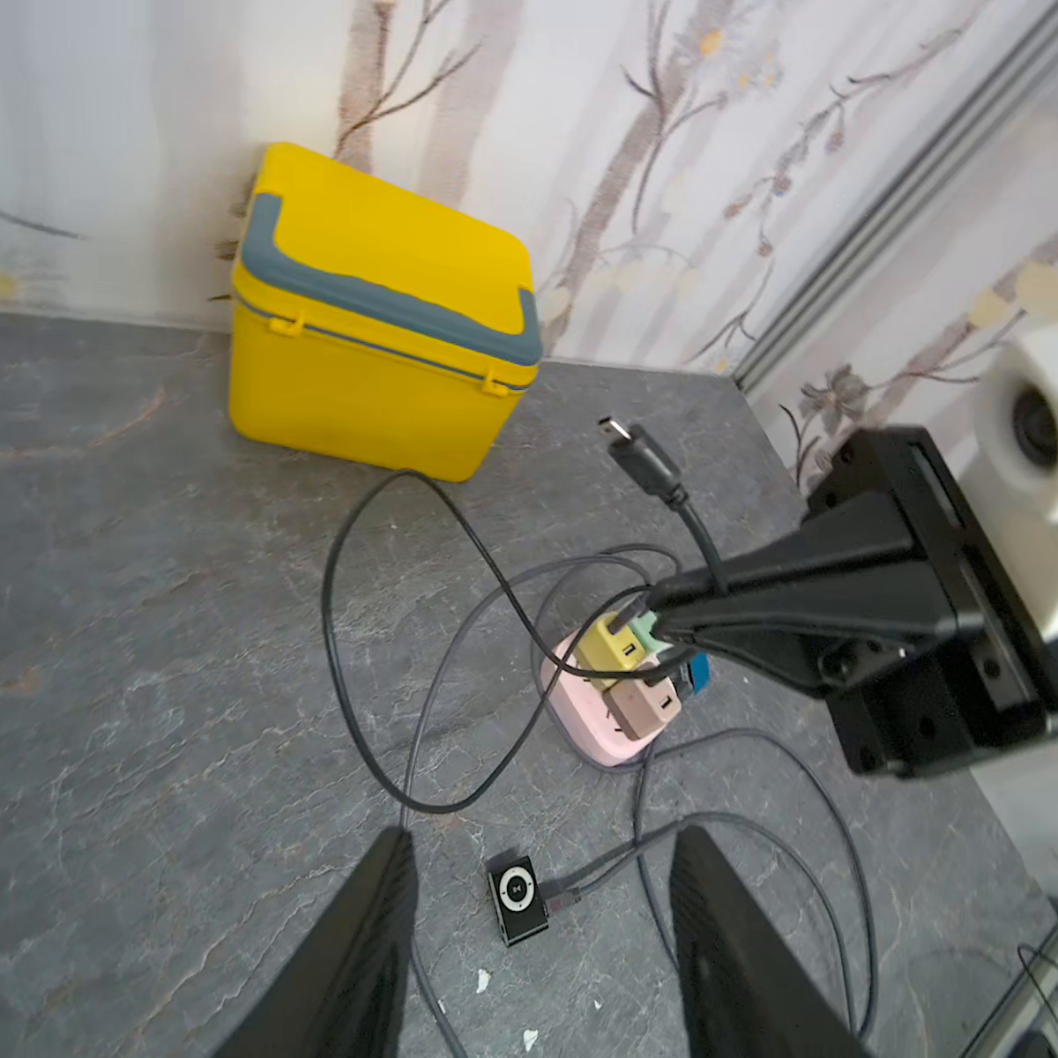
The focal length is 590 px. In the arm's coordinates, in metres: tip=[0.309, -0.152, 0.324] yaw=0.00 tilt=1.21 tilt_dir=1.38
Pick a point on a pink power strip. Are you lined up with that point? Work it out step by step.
Pink power strip: pixel (577, 703)
Going straight down, the gripper lands at: (271, 986)
Gap right in the picture ≈ 0.172 m
Gap up in the picture ≈ 0.165 m
Picture right, in the arm's axes = (cos(yaw), sin(yaw)) = (cos(0.00), sin(0.00)) = (1.000, 0.000)
Picture up, in the arm's axes = (-sin(yaw), cos(yaw)) = (0.000, 1.000)
Move = gap right · picture right + gap up · picture up = 0.172 · (1.000, 0.000) + 0.165 · (0.000, 1.000) = (0.172, 0.165) m
Target = tip + move = (0.309, -0.152) + (0.172, 0.165) = (0.481, 0.013) m
Length of the move = √(0.172² + 0.165²) = 0.238 m
Lined up (within 0.02 m)? 0.238 ≥ 0.02, so no
